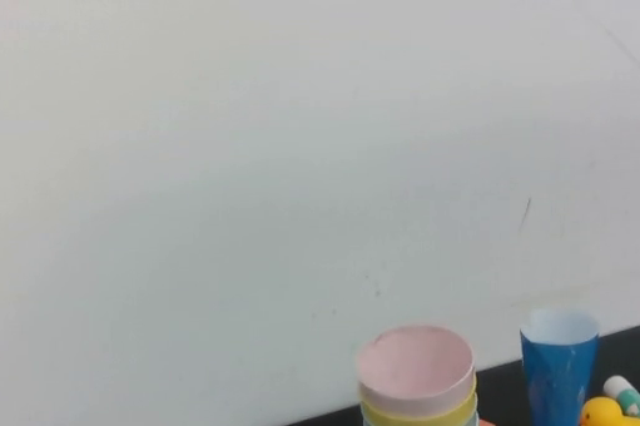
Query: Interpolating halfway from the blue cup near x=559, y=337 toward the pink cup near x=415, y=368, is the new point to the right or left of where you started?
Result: left
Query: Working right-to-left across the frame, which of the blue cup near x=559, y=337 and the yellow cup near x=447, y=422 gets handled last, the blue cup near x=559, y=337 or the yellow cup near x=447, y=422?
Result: the yellow cup
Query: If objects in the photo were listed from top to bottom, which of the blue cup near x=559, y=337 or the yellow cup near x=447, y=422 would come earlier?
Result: the blue cup
